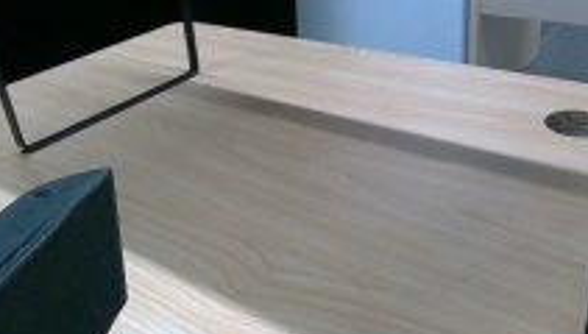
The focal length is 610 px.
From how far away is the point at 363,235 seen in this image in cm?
30.7

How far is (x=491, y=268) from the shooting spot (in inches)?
10.85

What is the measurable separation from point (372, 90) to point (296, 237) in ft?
0.659

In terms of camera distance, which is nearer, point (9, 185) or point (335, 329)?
point (335, 329)

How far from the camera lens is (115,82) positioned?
542 millimetres

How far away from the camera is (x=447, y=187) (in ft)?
1.116

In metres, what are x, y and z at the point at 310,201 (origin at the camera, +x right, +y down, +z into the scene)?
(0.010, 0.019, 0.340)

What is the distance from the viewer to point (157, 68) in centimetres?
56.3

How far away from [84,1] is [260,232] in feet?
2.815

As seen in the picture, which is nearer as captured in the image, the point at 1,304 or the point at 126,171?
the point at 1,304

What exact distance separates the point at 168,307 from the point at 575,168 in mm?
240

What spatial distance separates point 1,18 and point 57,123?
57.9cm

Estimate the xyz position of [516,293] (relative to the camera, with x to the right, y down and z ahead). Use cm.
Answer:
(9.8, 5.5, 25.9)

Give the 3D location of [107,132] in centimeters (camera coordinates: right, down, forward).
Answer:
(-13.3, -2.5, 44.7)

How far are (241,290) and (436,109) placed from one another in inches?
8.67

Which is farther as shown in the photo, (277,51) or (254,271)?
(277,51)

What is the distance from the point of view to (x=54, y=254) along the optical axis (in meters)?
0.074

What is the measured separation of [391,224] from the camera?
1.032 ft

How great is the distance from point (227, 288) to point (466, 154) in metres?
0.177

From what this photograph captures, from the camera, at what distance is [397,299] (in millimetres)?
263

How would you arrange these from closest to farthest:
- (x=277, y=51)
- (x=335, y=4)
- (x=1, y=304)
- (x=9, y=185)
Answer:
(x=1, y=304) → (x=9, y=185) → (x=277, y=51) → (x=335, y=4)

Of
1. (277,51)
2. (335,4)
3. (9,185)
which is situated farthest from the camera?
(335,4)

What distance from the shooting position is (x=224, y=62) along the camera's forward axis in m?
0.564
